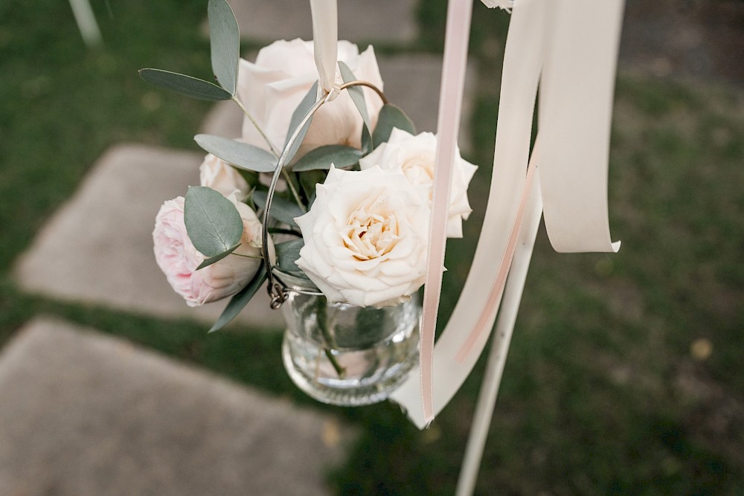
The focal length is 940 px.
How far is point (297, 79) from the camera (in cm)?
48.7
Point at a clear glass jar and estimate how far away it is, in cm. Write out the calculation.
Position in the image: (348, 348)
Endpoints: (283, 345), (417, 351)
Size in pixels = √((417 − 283)² + (351 − 345)²) = 134 px
Real size ≈ 8.5 cm
Depth = focal length × real size / size in pixels = 940 × 8.5 / 134 = 59.6 cm
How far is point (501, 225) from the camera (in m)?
0.480
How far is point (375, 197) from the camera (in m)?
0.455
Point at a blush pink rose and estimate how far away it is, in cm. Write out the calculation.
Position in the image: (190, 257)
Endpoints: (152, 239), (257, 271)
Size in pixels = √((257 − 152)² + (271 − 239)²) = 110 px
Real size ≈ 5.6 cm
Depth = focal length × real size / size in pixels = 940 × 5.6 / 110 = 47.9 cm
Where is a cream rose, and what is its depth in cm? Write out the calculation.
Position in the image: (292, 85)
Endpoints: (237, 91), (379, 98)
Size in pixels = √((379 − 237)² + (98 − 91)²) = 142 px
Real size ≈ 7.5 cm
Depth = focal length × real size / size in pixels = 940 × 7.5 / 142 = 49.6 cm
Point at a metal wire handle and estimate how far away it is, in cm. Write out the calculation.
Position in the image: (272, 279)
Endpoints: (270, 306), (341, 85)
Size in pixels = √((341 − 270)² + (306 − 85)²) = 232 px
Real size ≈ 12.0 cm
Depth = focal length × real size / size in pixels = 940 × 12.0 / 232 = 48.6 cm
